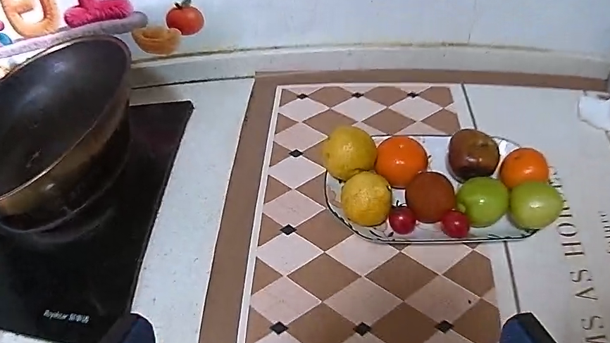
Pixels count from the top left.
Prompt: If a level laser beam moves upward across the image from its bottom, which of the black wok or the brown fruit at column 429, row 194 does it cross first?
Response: The brown fruit.

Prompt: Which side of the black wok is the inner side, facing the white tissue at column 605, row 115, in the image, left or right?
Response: Right.

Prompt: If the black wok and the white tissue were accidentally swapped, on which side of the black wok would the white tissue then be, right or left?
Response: Left.

